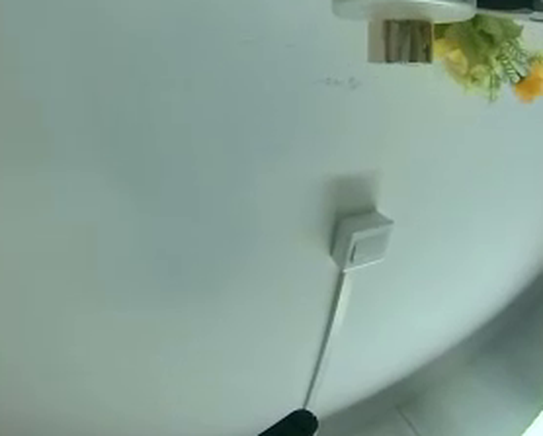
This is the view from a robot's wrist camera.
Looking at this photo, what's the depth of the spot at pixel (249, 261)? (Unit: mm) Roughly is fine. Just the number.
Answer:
475
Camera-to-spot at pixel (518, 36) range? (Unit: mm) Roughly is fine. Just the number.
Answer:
262
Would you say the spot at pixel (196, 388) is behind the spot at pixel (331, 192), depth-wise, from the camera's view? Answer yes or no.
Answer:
Yes.
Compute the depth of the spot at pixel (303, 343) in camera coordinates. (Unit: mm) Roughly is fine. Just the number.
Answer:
673
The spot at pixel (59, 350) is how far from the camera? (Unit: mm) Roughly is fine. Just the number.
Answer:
457
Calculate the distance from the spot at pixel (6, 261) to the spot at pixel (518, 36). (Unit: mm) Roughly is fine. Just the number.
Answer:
737
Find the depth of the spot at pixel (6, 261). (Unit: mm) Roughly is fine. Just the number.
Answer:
336
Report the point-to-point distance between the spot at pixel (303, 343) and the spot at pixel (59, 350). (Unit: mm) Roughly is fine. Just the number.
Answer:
479
